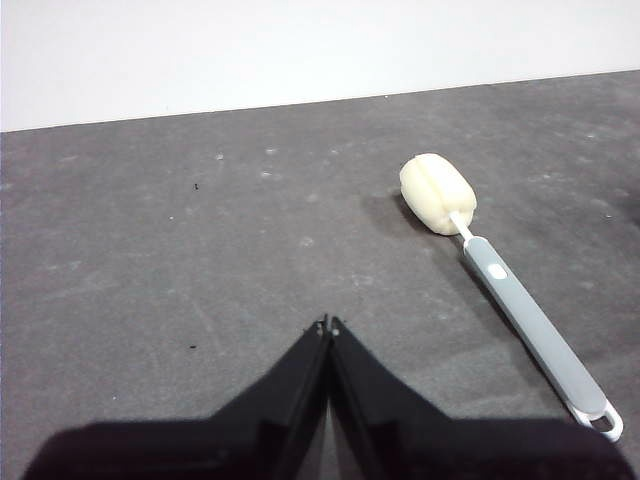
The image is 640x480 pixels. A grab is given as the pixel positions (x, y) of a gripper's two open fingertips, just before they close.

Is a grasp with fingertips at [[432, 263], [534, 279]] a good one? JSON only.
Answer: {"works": true}

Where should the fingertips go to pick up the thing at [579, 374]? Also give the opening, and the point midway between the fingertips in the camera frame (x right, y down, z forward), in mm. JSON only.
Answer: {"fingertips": [[436, 246], [488, 239]], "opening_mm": 46, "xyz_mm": [110, 2, 368]}

